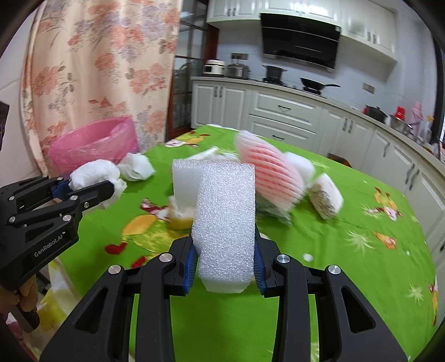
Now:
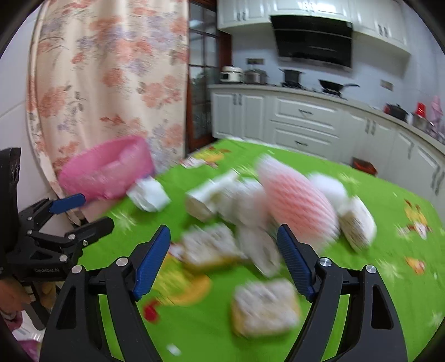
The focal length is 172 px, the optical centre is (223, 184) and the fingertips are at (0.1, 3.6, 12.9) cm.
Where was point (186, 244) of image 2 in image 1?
[172, 204]
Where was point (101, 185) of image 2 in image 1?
[92, 156]
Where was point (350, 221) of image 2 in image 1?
[317, 193]
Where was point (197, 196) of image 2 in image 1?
[181, 166]
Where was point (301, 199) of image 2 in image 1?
[273, 165]
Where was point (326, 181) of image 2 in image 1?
[297, 158]
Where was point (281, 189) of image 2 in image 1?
[256, 155]
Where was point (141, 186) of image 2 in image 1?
[130, 157]
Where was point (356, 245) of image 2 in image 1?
[325, 213]
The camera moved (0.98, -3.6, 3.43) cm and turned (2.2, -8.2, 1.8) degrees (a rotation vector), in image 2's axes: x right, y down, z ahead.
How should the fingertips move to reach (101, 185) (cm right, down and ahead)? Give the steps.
Match in image 1: (92, 156)
Lens distortion: too large to triangulate
Estimated depth ≈ 26.0 cm
Right of the camera ≈ -22.7 cm
Down from the camera ≈ 0.2 cm
Offset = (right, down, depth) - fingertips = (-22.7, 0.2, 26.0) - (0.1, 3.6, 12.9) = (-22.8, -3.4, 13.1) cm
Between the fingers? no
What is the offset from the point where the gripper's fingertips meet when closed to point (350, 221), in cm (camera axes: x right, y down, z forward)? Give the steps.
Match in image 1: (317, 193)
Lens distortion: too large to triangulate
Estimated depth ≈ 19.7 cm
Right of the camera ≈ 18.5 cm
Down from the camera ≈ 5.5 cm
Offset = (right, down, depth) - fingertips = (18.5, 5.5, 19.7) - (0.1, 3.6, 12.9) = (18.4, 1.9, 6.8) cm
Between the fingers? no
